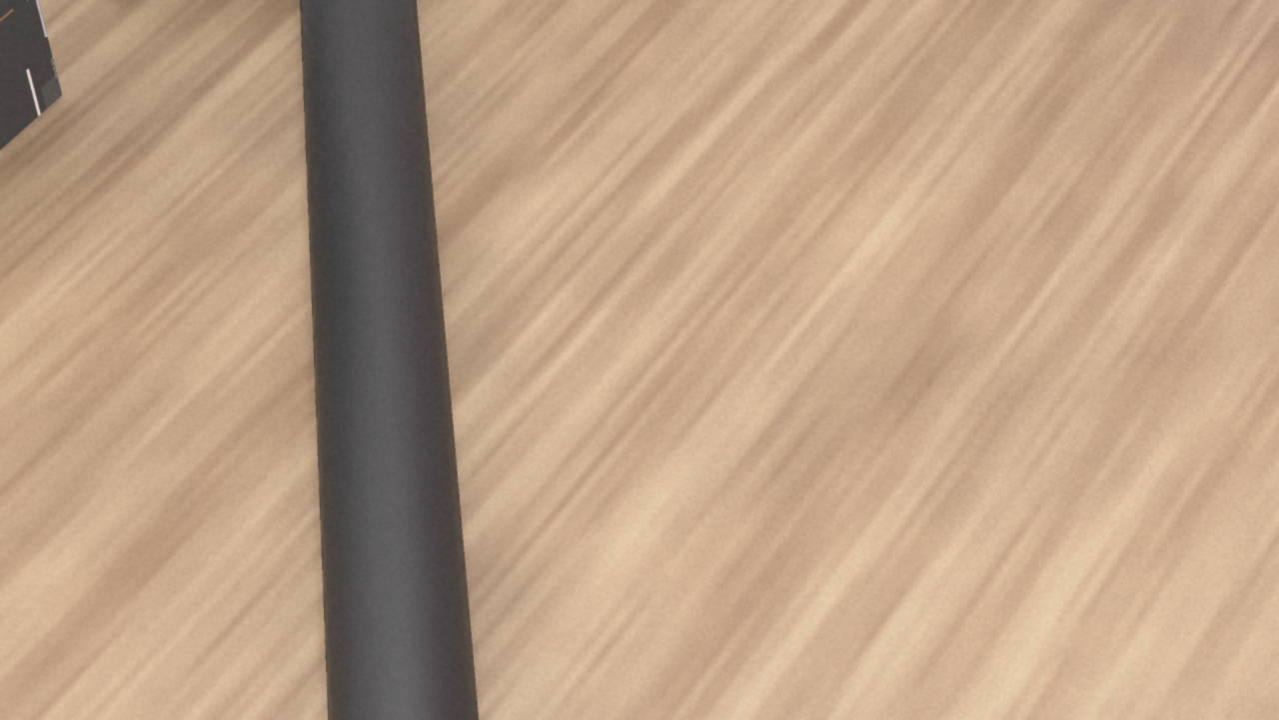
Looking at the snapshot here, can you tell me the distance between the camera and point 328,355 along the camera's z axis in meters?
0.491

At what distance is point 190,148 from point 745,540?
158 millimetres

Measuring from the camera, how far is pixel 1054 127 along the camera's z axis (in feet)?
1.834

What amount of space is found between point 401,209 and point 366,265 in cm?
1.8

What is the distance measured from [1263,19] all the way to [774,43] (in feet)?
0.349

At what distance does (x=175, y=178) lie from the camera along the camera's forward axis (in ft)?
1.828

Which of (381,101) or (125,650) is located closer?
(125,650)

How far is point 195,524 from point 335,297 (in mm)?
49

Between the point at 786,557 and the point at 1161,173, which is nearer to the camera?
the point at 786,557

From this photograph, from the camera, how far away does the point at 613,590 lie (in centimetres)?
47.9

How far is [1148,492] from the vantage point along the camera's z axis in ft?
1.608

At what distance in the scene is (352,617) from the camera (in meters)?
0.447

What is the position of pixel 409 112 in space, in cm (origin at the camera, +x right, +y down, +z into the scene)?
(-4.6, -5.0, 53.7)

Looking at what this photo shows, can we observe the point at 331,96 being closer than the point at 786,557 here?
No

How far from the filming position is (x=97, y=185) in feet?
1.826

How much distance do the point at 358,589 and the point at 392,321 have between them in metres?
0.062

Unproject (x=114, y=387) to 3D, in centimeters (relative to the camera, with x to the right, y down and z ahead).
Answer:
(-10.2, 0.5, 51.7)

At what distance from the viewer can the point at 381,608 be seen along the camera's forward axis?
0.445m

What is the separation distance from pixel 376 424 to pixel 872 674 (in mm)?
98

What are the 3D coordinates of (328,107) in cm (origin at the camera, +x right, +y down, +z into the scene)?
(-6.2, -5.1, 53.5)

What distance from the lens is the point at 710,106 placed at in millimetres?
567
